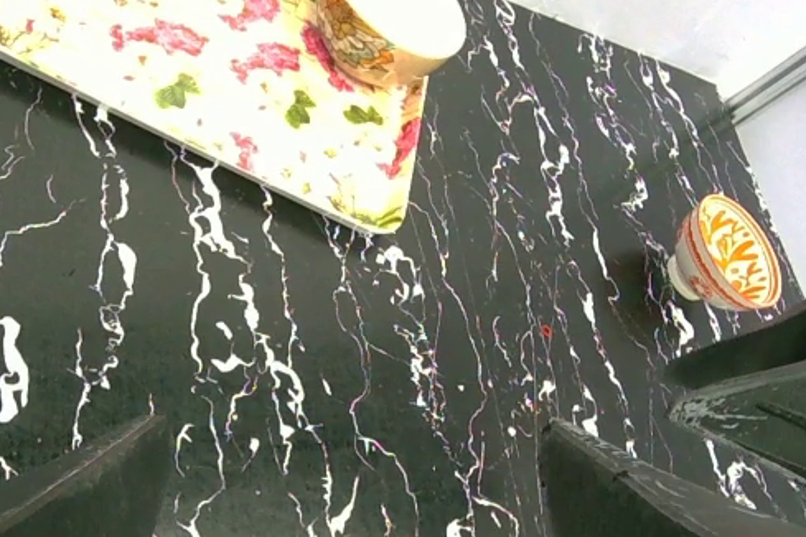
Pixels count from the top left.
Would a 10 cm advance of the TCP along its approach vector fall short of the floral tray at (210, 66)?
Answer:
Yes.
